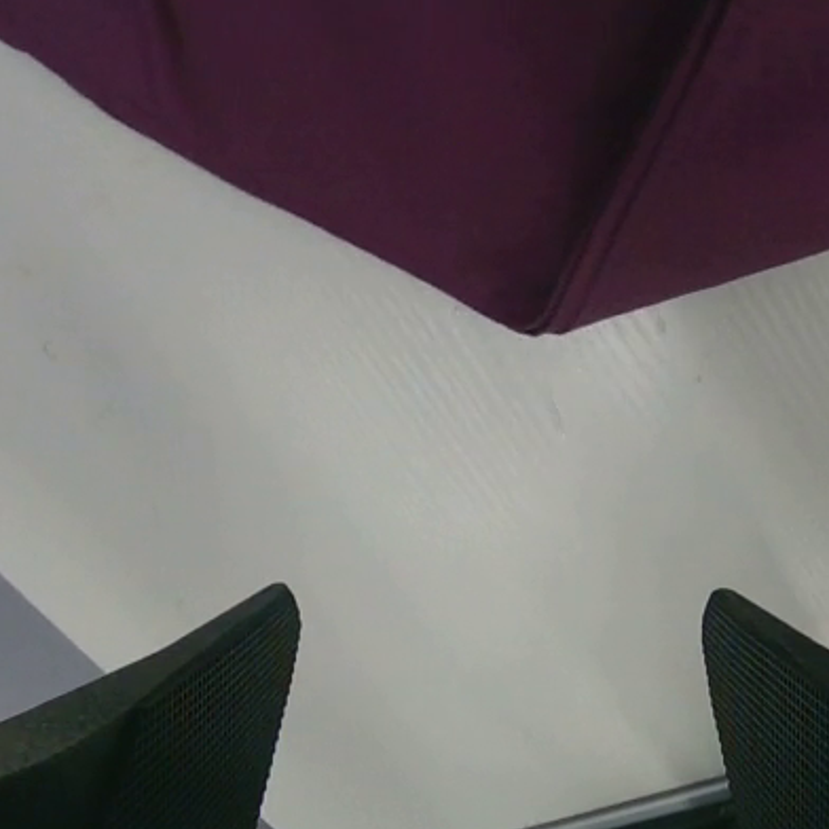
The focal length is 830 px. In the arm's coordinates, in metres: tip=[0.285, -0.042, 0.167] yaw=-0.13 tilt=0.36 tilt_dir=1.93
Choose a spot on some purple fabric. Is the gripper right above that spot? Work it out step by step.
Purple fabric: pixel (578, 151)
Spot straight below the gripper: (581, 316)
Offset right in the picture ≈ -0.004 m
Offset up in the picture ≈ 0.053 m
Picture right, in the arm's axes = (cos(yaw), sin(yaw)) = (cos(-0.13), sin(-0.13)) = (0.992, -0.130)
Picture up, in the arm's axes = (-sin(yaw), cos(yaw)) = (0.130, 0.992)
Move = offset right × picture right + offset up × picture up = -0.004 × (0.992, -0.130) + 0.053 × (0.130, 0.992) = (0.003, 0.053) m
Target = tip + move = (0.285, -0.042) + (0.003, 0.053) = (0.288, 0.011) m
Distance to move = √(0.003² + 0.053²) = 0.053 m
Lined up (within 0.02 m)? 0.053 ≥ 0.02, so no
